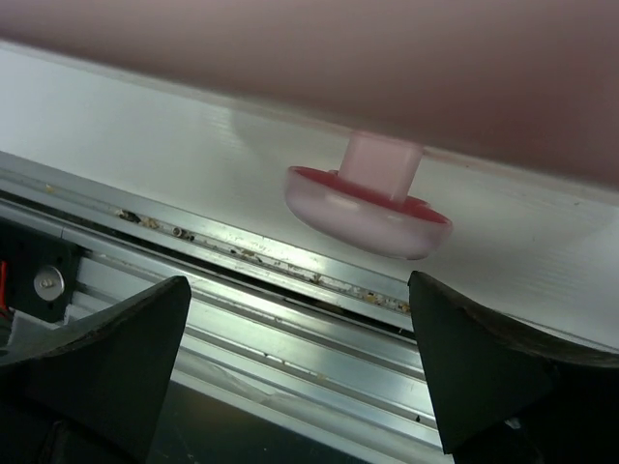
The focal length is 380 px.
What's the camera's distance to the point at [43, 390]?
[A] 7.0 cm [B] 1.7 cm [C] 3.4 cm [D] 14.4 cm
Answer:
[A]
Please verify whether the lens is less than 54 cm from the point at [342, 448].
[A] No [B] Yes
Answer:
[B]
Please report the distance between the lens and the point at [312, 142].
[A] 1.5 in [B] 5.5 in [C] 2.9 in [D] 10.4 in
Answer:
[D]
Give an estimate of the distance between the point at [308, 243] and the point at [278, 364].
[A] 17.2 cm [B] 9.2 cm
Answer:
[B]
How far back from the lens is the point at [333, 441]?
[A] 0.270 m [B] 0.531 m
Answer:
[A]
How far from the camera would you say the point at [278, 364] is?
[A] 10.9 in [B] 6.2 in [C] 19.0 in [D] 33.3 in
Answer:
[A]
